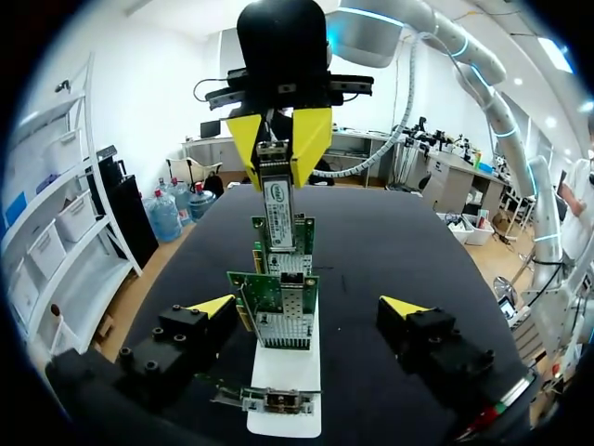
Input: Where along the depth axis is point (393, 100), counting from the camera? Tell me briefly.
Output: About 224 centimeters from the camera.
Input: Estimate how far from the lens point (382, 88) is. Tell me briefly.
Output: About 217 centimeters.
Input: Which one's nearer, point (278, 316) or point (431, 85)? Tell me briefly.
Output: Should be point (278, 316).
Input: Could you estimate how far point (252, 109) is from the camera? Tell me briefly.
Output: Looks like 13 centimeters.
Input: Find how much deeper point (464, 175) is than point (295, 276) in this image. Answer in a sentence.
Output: It's 129 centimeters deeper.
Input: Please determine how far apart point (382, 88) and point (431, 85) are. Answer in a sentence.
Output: That's roughly 84 centimeters.
